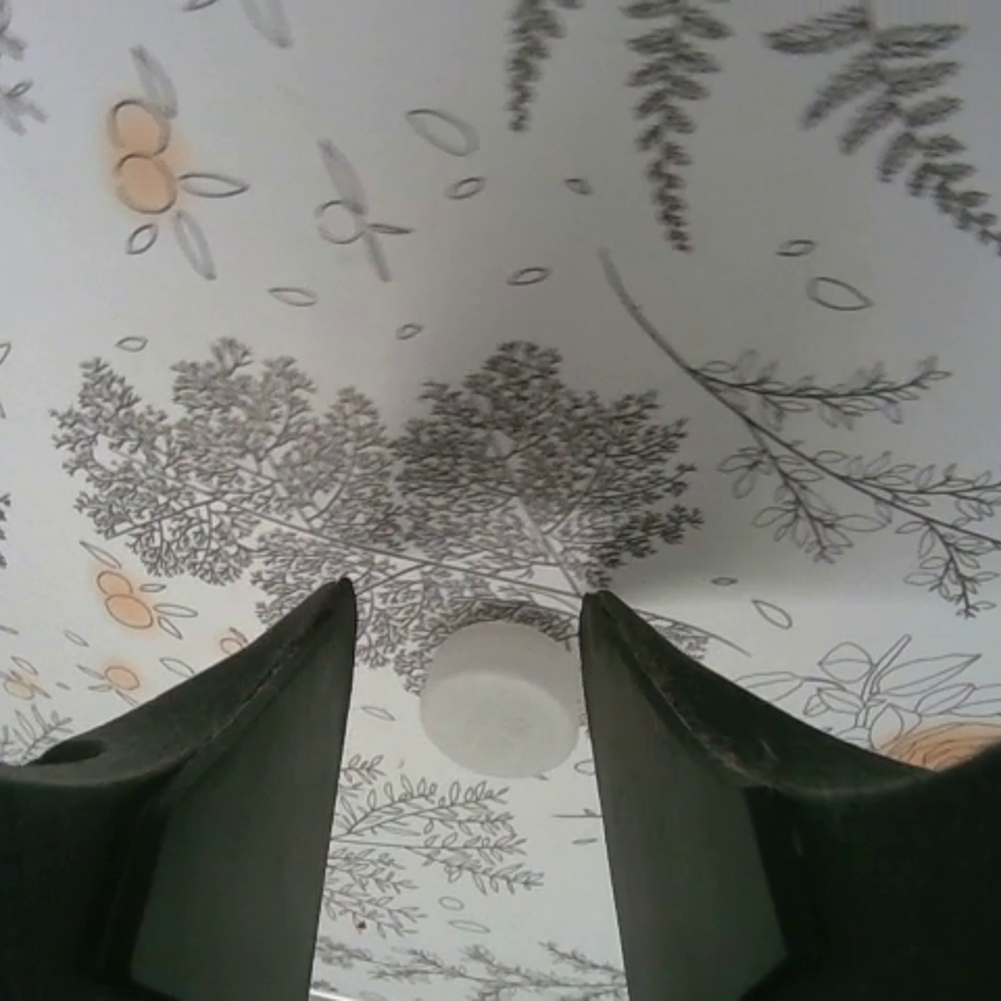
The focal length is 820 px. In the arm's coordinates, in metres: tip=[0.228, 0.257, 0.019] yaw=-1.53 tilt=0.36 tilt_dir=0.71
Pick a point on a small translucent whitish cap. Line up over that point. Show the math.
Small translucent whitish cap: at (501, 697)
Where the gripper would land: (476, 573)
Gap right in the image: about 0.007 m
Gap up in the image: about -0.019 m
Image right, in the arm's axes = (cos(yaw), sin(yaw)) = (cos(-1.53), sin(-1.53)) = (0.041, -0.999)
Image up, in the arm's axes = (-sin(yaw), cos(yaw)) = (0.999, 0.041)
Move = gap right * image right + gap up * image up = 0.007 * (0.041, -0.999) + (-0.019) * (0.999, 0.041) = (-0.019, -0.008) m
Goal = tip + move = (0.228, 0.257) + (-0.019, -0.008) = (0.209, 0.249) m
Length of the move = sqrt((-0.019)^2 + (-0.008)^2) = 0.021 m
Lined up to begin with (within 0.02 m)? 0.021 >= 0.02, so no
